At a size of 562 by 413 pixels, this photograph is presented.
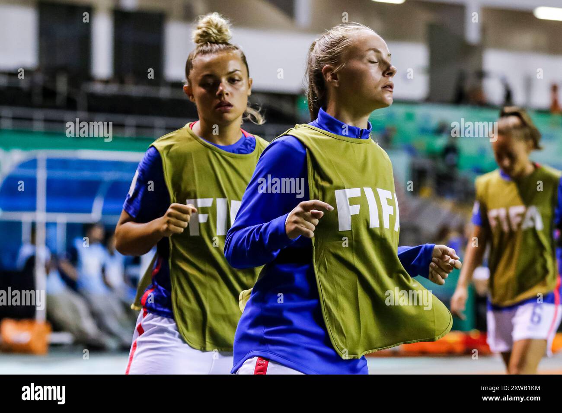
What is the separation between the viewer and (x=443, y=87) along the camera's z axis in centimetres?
1516

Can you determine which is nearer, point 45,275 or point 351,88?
point 351,88

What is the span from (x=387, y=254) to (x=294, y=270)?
307 mm

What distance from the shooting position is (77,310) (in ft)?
36.0

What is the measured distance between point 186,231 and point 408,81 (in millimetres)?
12898

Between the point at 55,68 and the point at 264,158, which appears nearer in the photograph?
the point at 264,158

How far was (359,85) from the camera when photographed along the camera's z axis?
2.54 metres

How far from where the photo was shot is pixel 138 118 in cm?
1284

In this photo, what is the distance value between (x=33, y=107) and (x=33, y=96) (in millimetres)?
229

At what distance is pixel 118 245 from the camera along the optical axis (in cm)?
318

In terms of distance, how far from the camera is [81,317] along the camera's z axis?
11.0 metres

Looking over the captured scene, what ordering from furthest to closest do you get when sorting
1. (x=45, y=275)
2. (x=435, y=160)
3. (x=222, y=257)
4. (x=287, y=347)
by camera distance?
1. (x=435, y=160)
2. (x=45, y=275)
3. (x=222, y=257)
4. (x=287, y=347)

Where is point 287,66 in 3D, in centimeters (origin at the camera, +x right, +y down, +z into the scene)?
(13, -266, 1460)

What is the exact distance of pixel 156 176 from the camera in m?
3.16

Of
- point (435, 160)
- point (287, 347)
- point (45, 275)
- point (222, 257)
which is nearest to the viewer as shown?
point (287, 347)

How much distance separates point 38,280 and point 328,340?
9270mm

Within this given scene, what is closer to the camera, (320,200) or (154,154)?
(320,200)

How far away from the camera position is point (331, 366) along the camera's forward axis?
2.40 m

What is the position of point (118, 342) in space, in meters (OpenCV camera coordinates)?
(-2.36, 1.97, 11.20)

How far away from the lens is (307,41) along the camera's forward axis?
51.7 ft

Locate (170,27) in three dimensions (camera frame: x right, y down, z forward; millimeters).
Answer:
(-2233, -3631, 15586)

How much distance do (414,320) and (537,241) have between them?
2.81 metres

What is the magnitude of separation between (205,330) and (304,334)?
2.72ft
